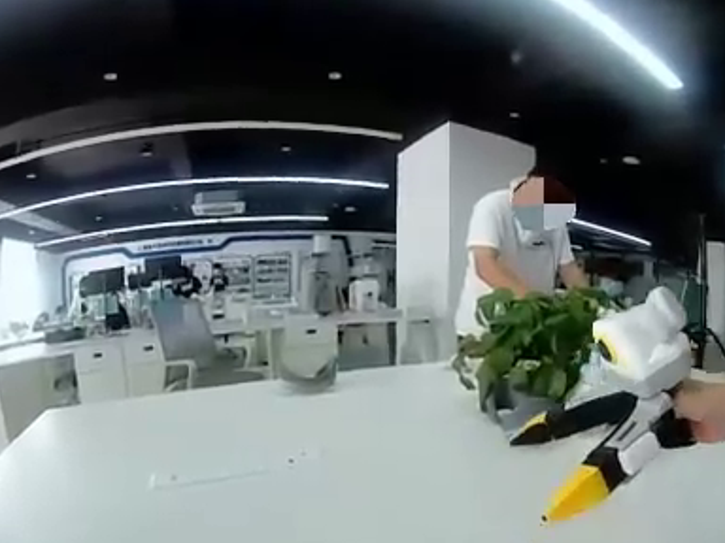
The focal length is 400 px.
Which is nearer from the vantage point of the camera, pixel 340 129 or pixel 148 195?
pixel 340 129

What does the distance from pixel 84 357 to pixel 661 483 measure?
295.2 centimetres

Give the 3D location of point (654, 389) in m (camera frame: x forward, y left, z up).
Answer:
(0.229, -0.216, -0.075)

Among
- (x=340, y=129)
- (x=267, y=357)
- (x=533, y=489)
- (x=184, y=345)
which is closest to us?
(x=533, y=489)

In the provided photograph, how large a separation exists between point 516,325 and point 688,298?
130.2 centimetres

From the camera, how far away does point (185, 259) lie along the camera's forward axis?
472.7 cm

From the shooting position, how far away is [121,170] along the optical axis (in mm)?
3884

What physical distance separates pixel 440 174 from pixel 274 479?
9.581 feet

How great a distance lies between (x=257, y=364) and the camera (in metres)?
2.606

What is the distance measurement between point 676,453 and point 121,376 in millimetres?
2789

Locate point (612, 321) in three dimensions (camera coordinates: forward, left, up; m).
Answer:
(0.267, -0.194, -0.030)

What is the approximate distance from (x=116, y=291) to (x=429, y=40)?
4.331 meters

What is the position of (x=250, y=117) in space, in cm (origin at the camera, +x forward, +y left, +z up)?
(327.3, 99.8, 140.6)

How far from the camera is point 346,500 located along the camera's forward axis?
46.1 cm

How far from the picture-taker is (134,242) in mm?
4780

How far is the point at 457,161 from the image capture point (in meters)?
3.021

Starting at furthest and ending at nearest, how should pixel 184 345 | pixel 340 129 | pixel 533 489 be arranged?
pixel 340 129 → pixel 184 345 → pixel 533 489

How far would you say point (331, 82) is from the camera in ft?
9.212

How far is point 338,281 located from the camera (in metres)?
3.650

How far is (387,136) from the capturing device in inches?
143.53

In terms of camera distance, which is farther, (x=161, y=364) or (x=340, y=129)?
(x=340, y=129)

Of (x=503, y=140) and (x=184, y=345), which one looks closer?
(x=184, y=345)

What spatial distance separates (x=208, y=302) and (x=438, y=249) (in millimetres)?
1935
